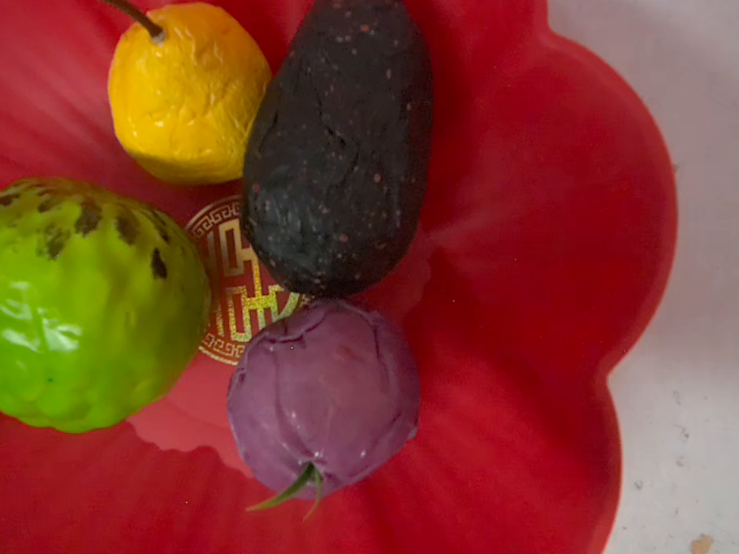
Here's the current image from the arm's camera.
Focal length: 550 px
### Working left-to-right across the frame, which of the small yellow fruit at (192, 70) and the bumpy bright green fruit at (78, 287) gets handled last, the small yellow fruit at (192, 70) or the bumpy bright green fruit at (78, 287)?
the small yellow fruit

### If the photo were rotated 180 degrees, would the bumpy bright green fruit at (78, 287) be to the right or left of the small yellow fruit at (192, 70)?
right

